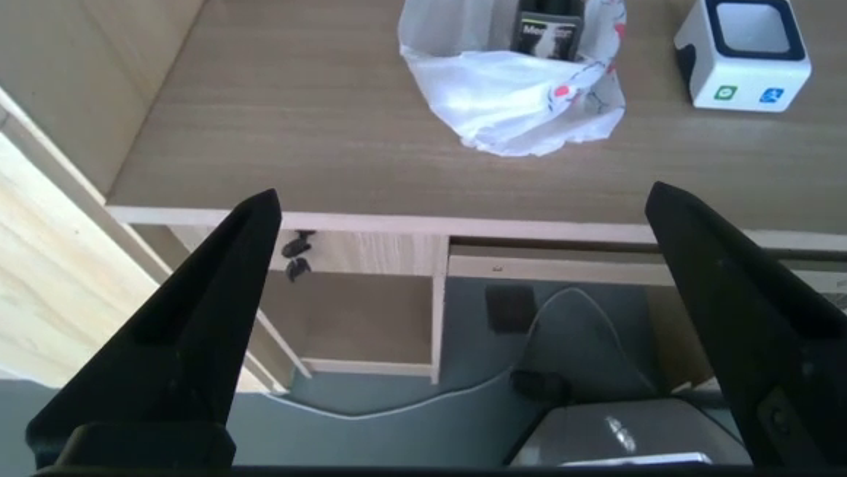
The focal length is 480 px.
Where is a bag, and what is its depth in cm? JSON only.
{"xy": [522, 104], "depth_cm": 42.8}
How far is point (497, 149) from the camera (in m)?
0.445
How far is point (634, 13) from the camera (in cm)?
60.6
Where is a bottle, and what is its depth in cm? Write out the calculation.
Location: (551, 10)
Edges: (518, 3), (584, 14)
Apparent size = sqrt((584 - 518)**2 + (14 - 3)**2) = 67 px
Physical size ~ 6.1 cm
Distance = focal length * physical size / apparent size = 480 * 6.1 / 67 = 43.7 cm
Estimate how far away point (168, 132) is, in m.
0.487
